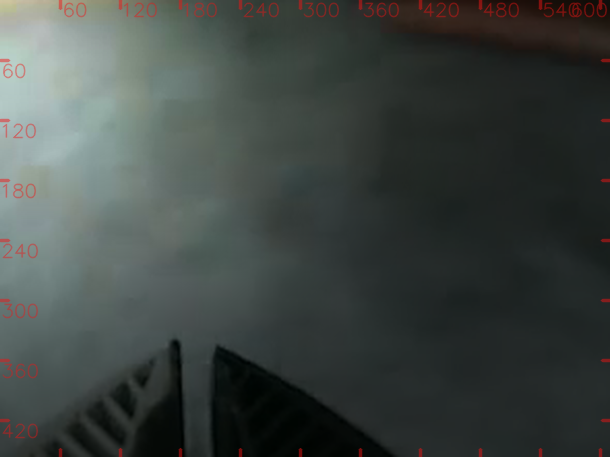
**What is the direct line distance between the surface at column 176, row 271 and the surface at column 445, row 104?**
About 5.2 centimetres.

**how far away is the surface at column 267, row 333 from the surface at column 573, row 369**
About 5.1 centimetres.

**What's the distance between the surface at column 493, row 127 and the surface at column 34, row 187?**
About 7.6 centimetres.

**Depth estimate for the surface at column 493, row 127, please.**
About 14.9 centimetres.

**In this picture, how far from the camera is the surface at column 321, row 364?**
About 15.7 centimetres.

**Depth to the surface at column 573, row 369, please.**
About 15.4 centimetres.

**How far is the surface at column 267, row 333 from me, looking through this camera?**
About 15.7 centimetres.

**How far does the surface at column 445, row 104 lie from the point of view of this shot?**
About 14.9 centimetres.

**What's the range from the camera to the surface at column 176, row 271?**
About 15.6 centimetres.

